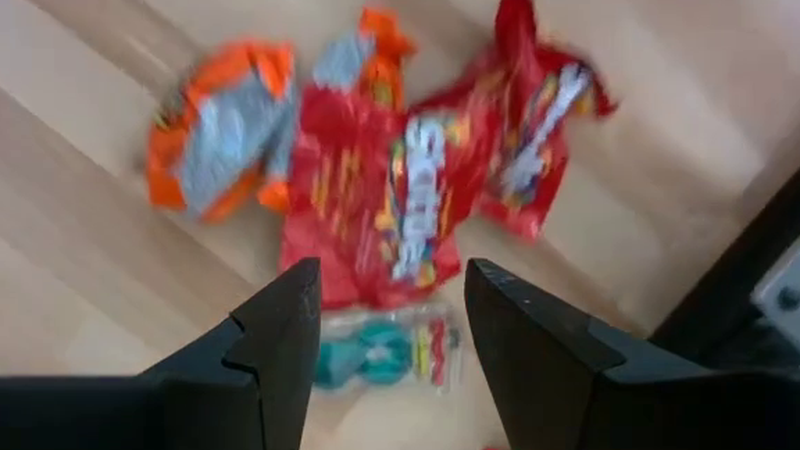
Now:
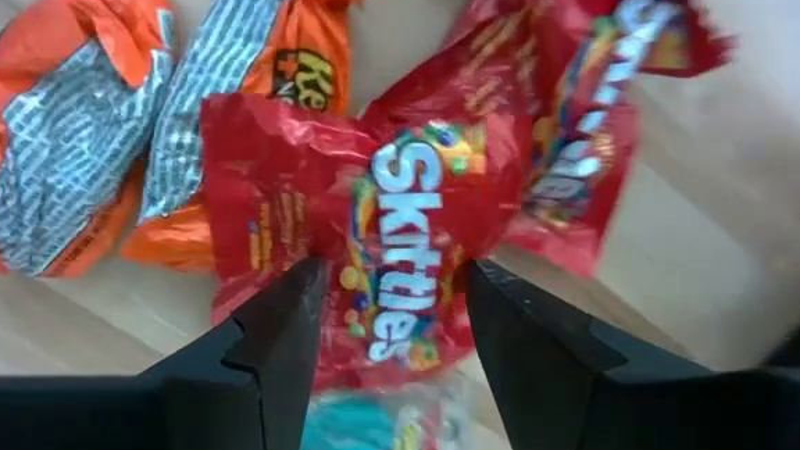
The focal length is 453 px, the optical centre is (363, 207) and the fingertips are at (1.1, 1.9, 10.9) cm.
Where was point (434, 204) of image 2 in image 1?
[439, 162]
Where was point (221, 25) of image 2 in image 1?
[332, 66]
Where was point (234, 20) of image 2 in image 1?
[339, 63]
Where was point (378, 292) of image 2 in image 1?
[402, 228]
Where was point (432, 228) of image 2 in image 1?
[438, 177]
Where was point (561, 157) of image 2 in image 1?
[520, 157]
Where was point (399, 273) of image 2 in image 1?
[416, 213]
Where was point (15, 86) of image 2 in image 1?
[206, 92]
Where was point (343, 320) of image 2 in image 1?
[377, 250]
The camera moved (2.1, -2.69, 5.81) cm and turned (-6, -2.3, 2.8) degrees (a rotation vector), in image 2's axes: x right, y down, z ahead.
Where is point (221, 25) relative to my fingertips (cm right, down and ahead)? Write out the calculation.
Same point in image 1: (332, 66)
Lens distortion: small
With the camera's turn undone = (332, 66) rotated by (6, 2.3, -2.8) degrees = (341, 14)
Shift in x = 341 - 221 = 120 px
Pixels from centre = 341 - 363 = -22 px
Depth = (focal length * move right - pixels from centre * move ahead) / shift = (453 * 2.1 - (-22) * 5.81) / 120 = (951.3 - (-127.82)) / 120 = 1079.12 / 120 = 9.0 cm
Right of the camera = (x - centre x) * depth / focal length = (221 - 363) * 9.0 / 453 = -2.8 cm
Down from the camera = (y - centre y) * depth / focal length = (25 - 207) * 9.0 / 453 = -3.6 cm
From the fingertips = (right, down, depth) - fingertips = (-2.8, -3.6, 9.0) - (1.1, 1.9, 10.9) = (-3.9, -5.5, -1.9) cm
Between the fingers? no
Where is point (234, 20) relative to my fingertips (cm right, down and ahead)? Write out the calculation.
Same point in image 1: (339, 63)
Lens distortion: small
With the camera's turn undone = (339, 63) rotated by (6, 2.3, -2.8) degrees = (348, 10)
Shift in x = 348 - 234 = 114 px
Pixels from centre = 348 - 363 = -15 px
Depth = (focal length * move right - pixels from centre * move ahead) / shift = (453 * 2.1 - (-15) * 5.81) / 114 = (951.3 - (-87.15)) / 114 = 1038.45 / 114 = 9.1 cm
Right of the camera = (x - centre x) * depth / focal length = (234 - 363) * 9.1 / 453 = -2.6 cm
Down from the camera = (y - centre y) * depth / focal length = (20 - 207) * 9.1 / 453 = -3.8 cm
From the fingertips = (right, down, depth) - fingertips = (-2.6, -3.8, 9.1) - (1.1, 1.9, 10.9) = (-3.7, -5.7, -1.8) cm
Between the fingers? no
